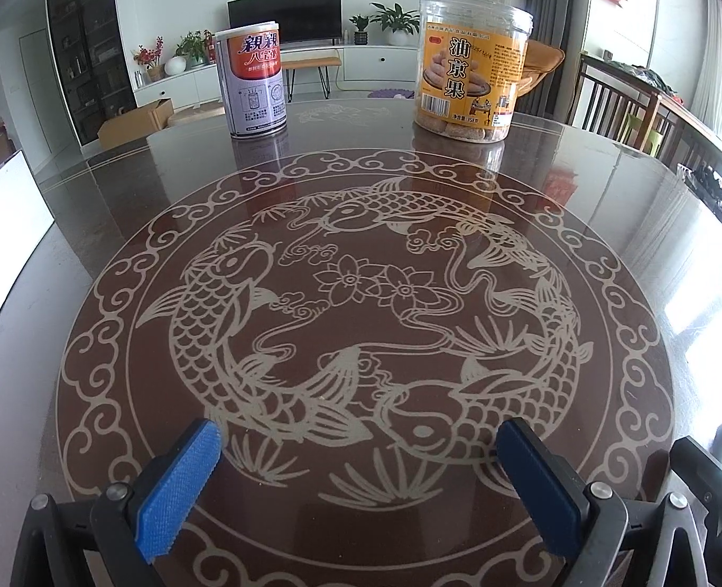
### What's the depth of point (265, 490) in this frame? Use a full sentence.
Seen from the camera, point (265, 490) lies at a depth of 9.5 cm.

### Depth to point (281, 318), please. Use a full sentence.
In this image, the depth of point (281, 318) is roughly 14.6 cm.

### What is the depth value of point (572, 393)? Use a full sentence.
The distance from the camera to point (572, 393) comes out to 11.9 cm.

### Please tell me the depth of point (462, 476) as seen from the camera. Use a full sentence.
The estimated depth of point (462, 476) from the camera is 9.9 cm.

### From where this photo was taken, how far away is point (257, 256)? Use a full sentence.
The distance from the camera to point (257, 256) comes out to 17.5 cm.

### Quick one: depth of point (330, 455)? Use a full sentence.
Point (330, 455) lies at roughly 10.5 cm from the camera.

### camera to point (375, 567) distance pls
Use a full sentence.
From the lens, point (375, 567) is about 7.8 cm away.

